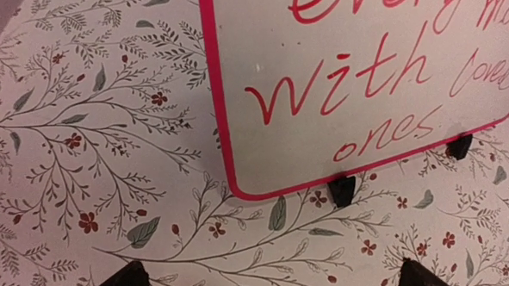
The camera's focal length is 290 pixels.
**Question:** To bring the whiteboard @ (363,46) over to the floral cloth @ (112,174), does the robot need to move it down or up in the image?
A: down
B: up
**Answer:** A

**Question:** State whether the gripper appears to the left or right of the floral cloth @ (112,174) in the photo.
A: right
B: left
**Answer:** A

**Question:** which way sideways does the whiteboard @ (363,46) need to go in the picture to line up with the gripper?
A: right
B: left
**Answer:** B

